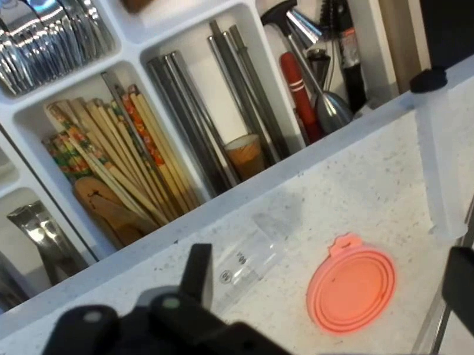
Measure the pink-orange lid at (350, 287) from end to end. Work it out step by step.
Actual span ≈ 9.1 cm
Endpoints: (324, 330), (376, 248)
Span in pixels = sqrt((376 - 324)^2 + (330 - 248)^2) = 97 px
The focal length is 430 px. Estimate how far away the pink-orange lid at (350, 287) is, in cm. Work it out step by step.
Distance from the camera = focal length * actual span / span in pixels = 430 * 9.1 / 97 = 40.3 cm
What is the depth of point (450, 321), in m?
0.478
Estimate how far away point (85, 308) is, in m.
0.107
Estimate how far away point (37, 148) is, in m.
0.396
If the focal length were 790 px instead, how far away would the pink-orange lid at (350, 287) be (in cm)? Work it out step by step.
Distance from the camera = focal length * actual span / span in pixels = 790 * 9.1 / 97 = 74.1 cm
